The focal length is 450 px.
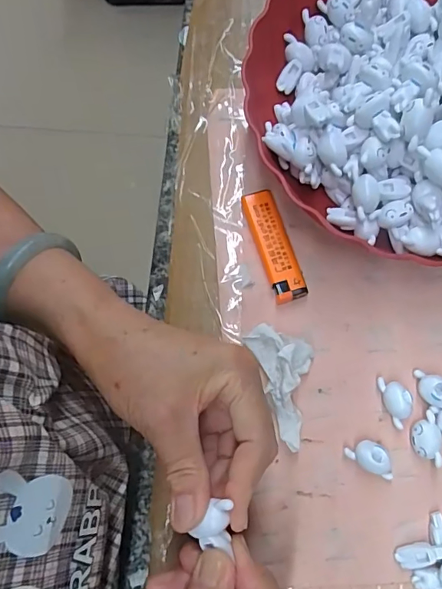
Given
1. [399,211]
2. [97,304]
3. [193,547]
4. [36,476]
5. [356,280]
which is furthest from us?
[356,280]

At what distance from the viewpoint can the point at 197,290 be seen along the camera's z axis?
0.318 m

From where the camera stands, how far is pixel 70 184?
4.116 ft

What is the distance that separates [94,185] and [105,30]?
24.69 inches

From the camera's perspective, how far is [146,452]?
0.984 feet

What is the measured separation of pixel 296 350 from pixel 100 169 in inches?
42.32

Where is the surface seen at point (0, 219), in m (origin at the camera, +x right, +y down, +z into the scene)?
(-0.127, -0.042, 0.286)

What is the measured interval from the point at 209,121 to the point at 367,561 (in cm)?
32.6

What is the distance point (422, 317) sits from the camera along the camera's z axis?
11.95 inches

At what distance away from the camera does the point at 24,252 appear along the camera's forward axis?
270 mm

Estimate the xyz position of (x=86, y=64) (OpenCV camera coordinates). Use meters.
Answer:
(-0.461, -0.806, 1.720)

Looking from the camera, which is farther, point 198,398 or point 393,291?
point 393,291

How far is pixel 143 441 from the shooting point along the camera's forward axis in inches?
11.88

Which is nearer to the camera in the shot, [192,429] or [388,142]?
[192,429]

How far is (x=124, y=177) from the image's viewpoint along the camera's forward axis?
1236 millimetres

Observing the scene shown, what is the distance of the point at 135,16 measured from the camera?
1.444 meters

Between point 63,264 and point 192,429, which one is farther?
point 63,264

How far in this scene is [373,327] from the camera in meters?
0.302

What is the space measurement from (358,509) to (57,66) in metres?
1.925

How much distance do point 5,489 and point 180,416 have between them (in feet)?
0.250

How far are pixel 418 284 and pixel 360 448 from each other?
12.5cm

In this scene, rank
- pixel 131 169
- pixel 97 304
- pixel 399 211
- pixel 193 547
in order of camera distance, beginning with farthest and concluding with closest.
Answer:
pixel 131 169 > pixel 399 211 > pixel 97 304 > pixel 193 547

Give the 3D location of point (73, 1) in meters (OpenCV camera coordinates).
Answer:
(-0.433, -0.881, 1.493)
